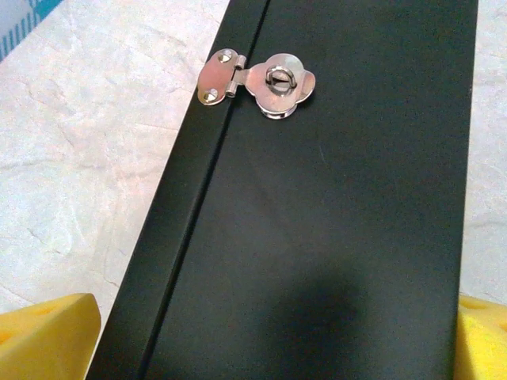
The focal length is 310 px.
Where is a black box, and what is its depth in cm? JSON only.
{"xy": [333, 237], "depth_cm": 8.1}
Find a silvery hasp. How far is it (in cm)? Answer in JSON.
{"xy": [261, 83], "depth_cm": 9.8}
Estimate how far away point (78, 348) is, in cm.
8.3
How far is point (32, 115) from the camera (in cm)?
36.8
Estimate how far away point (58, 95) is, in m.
0.372
